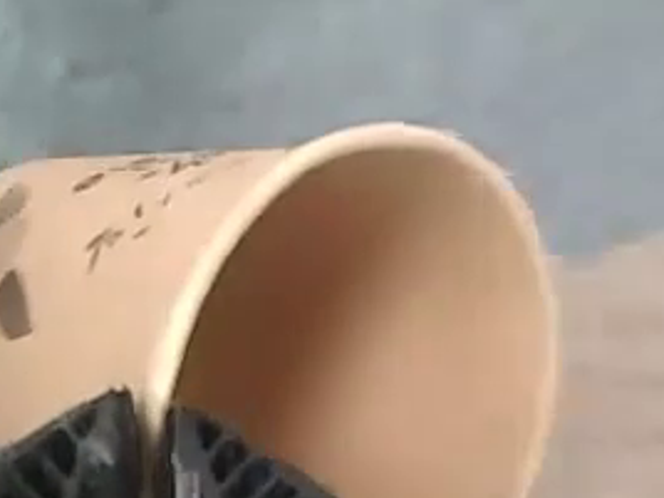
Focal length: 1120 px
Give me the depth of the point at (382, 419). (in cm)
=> It's about 21.4 cm away.
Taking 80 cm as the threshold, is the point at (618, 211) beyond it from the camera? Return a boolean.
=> False
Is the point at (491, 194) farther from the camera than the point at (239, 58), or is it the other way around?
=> The point at (239, 58) is further.
